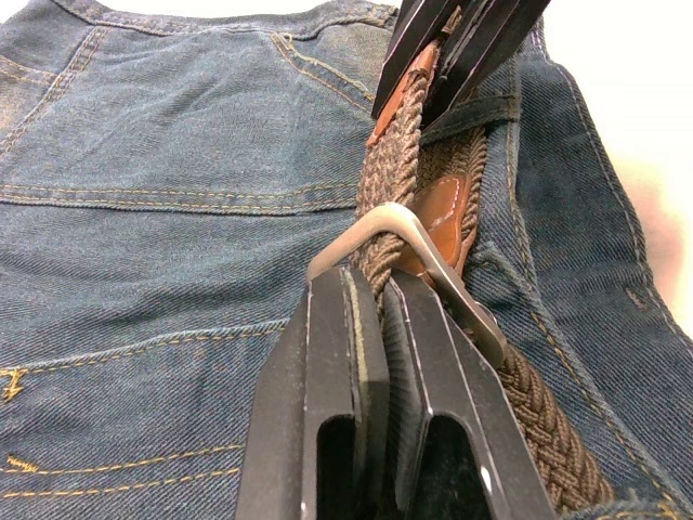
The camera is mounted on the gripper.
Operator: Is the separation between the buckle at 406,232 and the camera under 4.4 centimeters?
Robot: no
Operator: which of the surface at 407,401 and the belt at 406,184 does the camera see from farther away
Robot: the belt at 406,184
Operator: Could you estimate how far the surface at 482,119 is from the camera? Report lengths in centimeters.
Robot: 15.4 centimeters
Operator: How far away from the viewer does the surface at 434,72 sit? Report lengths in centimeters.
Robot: 12.9 centimeters
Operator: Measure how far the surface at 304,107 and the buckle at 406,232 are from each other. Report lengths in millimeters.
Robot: 154 millimeters
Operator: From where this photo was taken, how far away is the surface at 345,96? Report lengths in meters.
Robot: 0.218 meters
